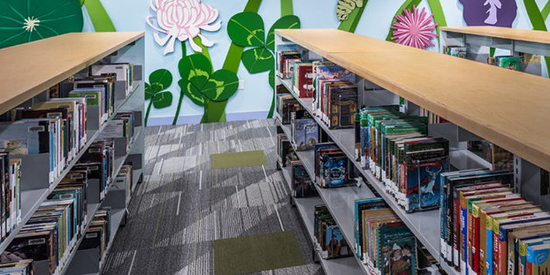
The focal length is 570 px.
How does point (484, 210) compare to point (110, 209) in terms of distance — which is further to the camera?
point (110, 209)

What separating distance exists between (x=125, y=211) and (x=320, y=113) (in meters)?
1.71

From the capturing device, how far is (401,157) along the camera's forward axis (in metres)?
1.82

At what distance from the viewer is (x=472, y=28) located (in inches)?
257

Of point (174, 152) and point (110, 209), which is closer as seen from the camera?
point (110, 209)

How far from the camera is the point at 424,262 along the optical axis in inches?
83.8

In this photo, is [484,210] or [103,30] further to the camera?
[103,30]

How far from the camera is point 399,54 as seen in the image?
2.96 m

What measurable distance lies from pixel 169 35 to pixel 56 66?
477 centimetres

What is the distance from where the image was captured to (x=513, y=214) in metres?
1.26

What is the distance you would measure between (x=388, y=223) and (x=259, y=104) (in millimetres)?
5688

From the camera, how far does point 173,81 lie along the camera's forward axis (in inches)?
291

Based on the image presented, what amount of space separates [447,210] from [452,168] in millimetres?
604

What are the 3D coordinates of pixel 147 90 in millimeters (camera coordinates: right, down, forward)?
(-1564, -591, 7285)

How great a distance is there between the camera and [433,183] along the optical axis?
5.93 feet

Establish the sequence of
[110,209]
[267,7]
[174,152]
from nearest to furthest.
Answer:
1. [110,209]
2. [174,152]
3. [267,7]

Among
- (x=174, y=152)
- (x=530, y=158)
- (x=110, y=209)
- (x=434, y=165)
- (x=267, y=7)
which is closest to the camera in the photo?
(x=530, y=158)

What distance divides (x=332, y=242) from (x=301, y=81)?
1303mm

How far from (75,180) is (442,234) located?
209cm

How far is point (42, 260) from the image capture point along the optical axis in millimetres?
2276

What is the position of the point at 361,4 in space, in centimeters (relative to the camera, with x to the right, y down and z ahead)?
(119, -182, 769)

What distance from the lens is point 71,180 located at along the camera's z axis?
3.04 meters

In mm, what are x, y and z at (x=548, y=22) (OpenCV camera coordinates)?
(4162, -1745, 8229)
